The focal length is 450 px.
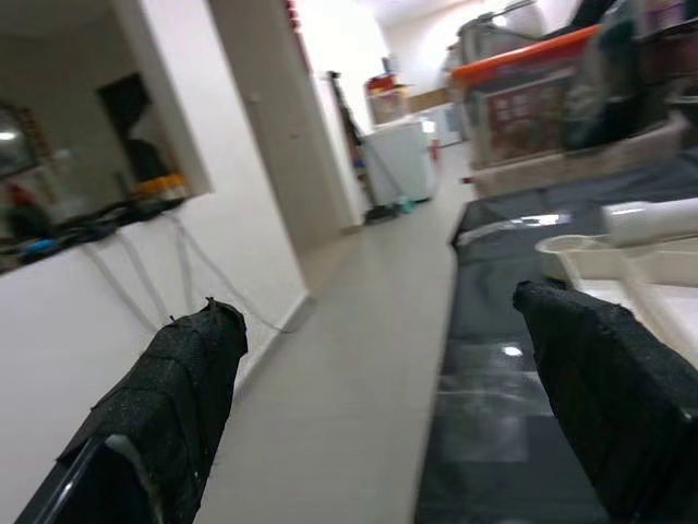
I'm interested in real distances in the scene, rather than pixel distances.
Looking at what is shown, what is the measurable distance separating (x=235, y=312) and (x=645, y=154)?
120.0cm

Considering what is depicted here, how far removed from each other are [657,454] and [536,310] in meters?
0.040

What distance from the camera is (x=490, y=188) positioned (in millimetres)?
1172

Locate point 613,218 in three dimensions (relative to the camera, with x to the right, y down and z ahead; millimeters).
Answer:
(263, -43, 443)

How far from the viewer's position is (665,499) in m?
0.063

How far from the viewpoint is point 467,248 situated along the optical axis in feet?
2.201

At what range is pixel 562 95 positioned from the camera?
1.092m

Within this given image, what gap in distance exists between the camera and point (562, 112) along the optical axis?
1.102 meters

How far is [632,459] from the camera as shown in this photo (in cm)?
6.7

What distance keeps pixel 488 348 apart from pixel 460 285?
0.530ft

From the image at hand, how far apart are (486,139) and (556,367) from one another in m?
1.190

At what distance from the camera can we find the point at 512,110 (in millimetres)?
1137

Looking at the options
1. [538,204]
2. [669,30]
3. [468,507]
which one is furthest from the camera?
[669,30]

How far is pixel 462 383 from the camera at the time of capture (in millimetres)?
366

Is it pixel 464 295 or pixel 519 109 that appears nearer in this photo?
pixel 464 295

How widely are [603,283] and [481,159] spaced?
845 mm

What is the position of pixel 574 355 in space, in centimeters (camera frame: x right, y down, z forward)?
(4.1, 1.7, 8.2)

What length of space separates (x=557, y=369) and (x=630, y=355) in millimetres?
21

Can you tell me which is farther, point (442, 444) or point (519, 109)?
point (519, 109)

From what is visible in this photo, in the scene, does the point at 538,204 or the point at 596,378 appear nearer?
the point at 596,378

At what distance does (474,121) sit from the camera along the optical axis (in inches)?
46.63

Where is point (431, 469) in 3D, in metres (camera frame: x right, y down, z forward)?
(0.053, 0.138, 0.293)

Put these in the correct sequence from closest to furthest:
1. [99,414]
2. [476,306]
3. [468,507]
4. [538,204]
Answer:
[99,414] → [468,507] → [476,306] → [538,204]
